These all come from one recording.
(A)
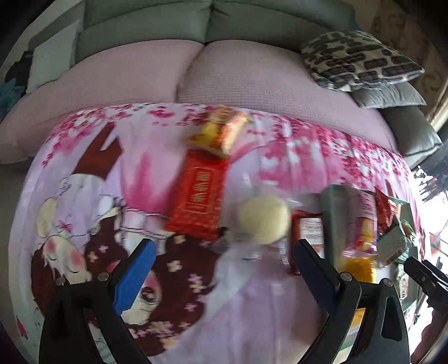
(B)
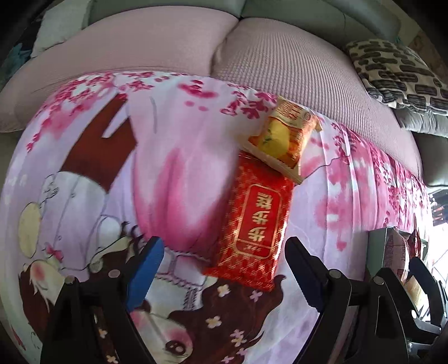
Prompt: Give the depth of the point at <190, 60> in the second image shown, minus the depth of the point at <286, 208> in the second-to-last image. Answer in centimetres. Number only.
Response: 6.9

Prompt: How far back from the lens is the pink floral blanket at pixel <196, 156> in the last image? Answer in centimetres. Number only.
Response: 15.3

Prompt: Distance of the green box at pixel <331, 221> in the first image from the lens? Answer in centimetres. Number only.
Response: 18.4

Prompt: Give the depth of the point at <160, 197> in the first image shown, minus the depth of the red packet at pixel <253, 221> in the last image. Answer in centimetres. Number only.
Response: 6.2

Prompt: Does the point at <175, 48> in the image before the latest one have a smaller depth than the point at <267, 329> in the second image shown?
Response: No

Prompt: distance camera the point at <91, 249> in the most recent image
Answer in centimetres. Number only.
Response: 11.0

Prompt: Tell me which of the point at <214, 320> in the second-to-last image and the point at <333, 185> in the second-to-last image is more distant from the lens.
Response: point at <333, 185> in the second-to-last image

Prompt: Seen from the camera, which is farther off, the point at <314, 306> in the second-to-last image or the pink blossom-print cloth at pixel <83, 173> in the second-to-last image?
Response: pink blossom-print cloth at pixel <83, 173> in the second-to-last image

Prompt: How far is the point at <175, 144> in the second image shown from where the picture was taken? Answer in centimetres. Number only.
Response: 15.2

